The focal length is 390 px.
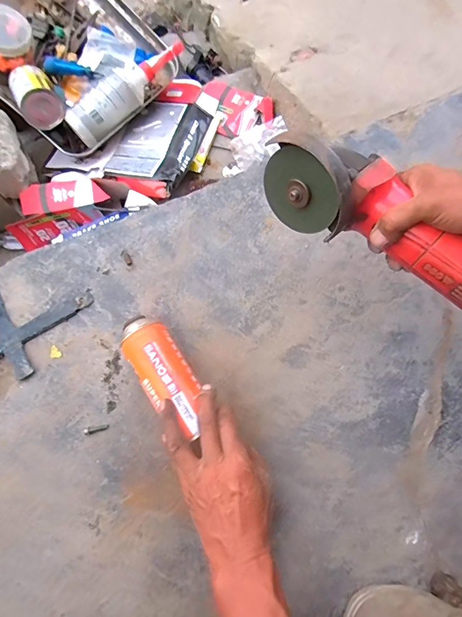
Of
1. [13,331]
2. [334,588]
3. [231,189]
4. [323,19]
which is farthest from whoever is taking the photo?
[323,19]

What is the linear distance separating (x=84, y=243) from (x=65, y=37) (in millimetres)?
440

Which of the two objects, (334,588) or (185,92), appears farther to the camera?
(185,92)

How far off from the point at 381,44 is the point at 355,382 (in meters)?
0.632

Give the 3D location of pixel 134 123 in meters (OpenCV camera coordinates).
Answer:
(-0.181, -0.346, 0.725)

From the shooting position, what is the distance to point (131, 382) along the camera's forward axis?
0.502m

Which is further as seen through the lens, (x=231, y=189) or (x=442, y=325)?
(x=231, y=189)

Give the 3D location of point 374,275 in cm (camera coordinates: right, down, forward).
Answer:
(20.1, -4.6, 54.3)

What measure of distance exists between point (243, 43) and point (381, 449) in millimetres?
820

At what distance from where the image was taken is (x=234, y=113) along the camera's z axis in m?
0.766

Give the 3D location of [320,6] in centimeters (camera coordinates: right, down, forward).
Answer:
(19.3, -65.0, 83.5)

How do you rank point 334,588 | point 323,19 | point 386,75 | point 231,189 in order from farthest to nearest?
point 323,19
point 386,75
point 231,189
point 334,588

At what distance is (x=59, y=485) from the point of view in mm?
467

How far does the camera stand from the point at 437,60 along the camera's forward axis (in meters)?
0.675

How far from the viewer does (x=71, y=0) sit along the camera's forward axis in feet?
2.368

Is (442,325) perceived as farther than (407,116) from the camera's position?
No

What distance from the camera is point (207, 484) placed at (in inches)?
15.39

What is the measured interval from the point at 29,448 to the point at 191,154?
0.526 m

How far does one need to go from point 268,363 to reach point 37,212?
1.458ft

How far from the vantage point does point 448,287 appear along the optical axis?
37.9cm

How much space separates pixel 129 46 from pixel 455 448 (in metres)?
0.831

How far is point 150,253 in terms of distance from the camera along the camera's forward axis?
550 millimetres

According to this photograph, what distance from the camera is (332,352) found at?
510 millimetres
